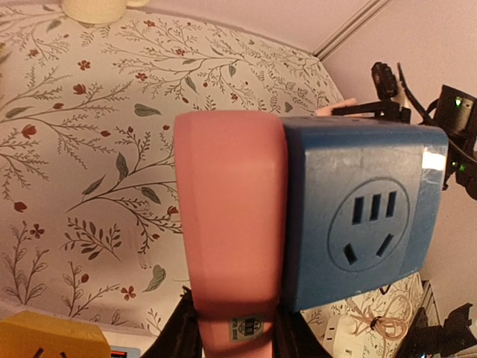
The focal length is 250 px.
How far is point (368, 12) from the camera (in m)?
0.533
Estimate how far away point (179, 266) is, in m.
0.219
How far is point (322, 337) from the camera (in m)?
0.266
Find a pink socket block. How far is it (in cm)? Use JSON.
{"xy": [231, 153], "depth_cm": 6.1}
